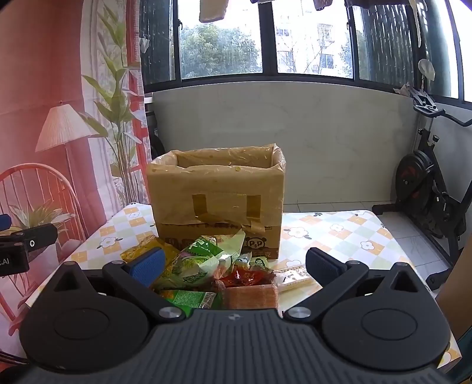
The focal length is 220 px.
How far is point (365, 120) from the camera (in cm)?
146.0
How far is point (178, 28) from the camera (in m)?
1.38
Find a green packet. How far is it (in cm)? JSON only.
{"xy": [187, 300], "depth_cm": 33.7}
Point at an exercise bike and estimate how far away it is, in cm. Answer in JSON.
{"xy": [423, 199], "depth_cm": 115.4}
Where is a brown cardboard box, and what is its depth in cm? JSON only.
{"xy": [220, 191], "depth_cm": 43.9}
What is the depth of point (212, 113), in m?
1.55
